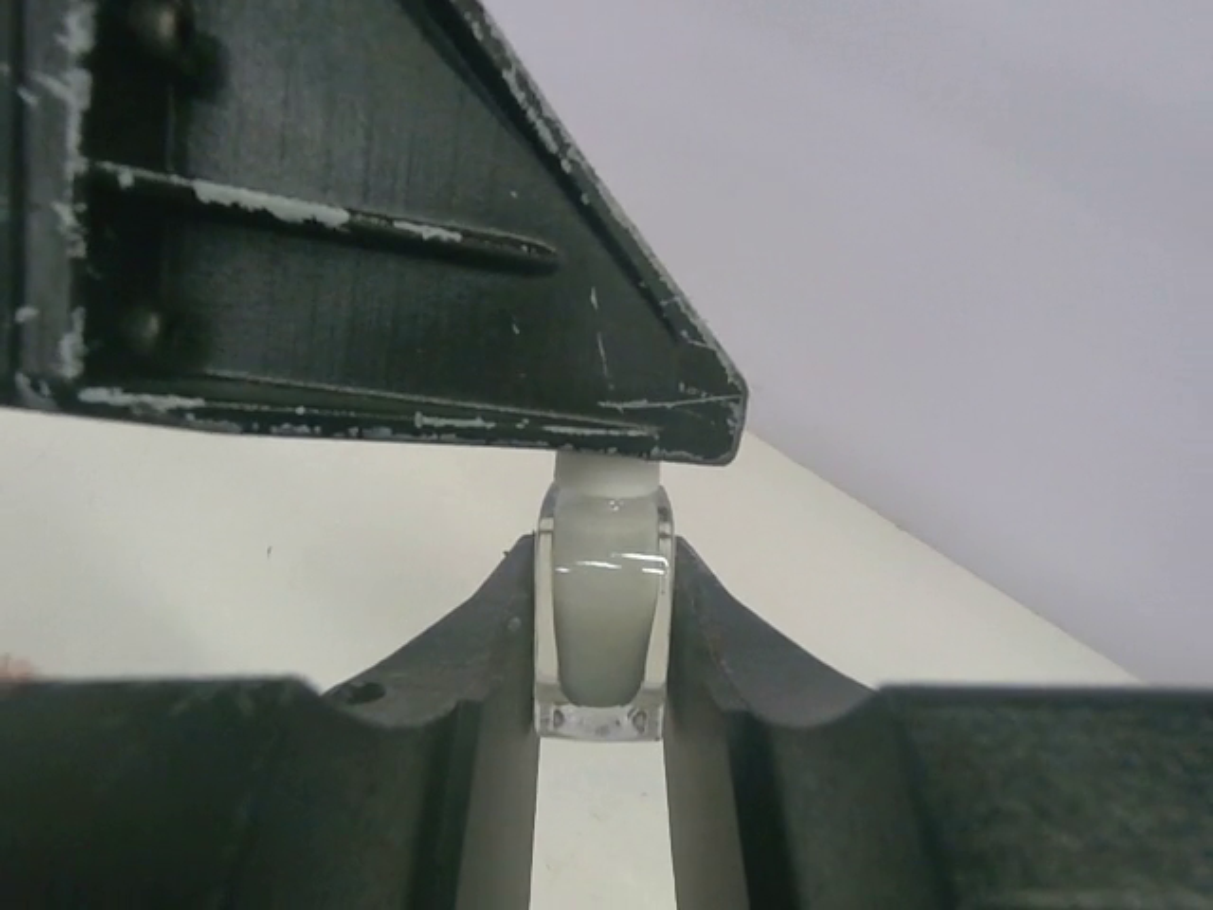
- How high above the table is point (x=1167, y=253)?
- Its height is 13.2 inches.
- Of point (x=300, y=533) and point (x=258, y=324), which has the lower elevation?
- Point (x=300, y=533) is lower.
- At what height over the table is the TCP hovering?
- The tips are 14.5 inches up.
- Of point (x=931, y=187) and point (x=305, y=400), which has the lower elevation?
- It's point (x=931, y=187).
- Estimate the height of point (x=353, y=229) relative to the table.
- Its height is 17.1 inches.
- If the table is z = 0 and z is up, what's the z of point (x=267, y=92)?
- Its height is 17.5 inches.
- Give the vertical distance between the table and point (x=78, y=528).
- Its height is 0.0 inches.
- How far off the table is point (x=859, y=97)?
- It's 13.3 inches up.
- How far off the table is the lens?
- It's 18.9 inches up.
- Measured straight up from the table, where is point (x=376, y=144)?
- Its height is 17.4 inches.
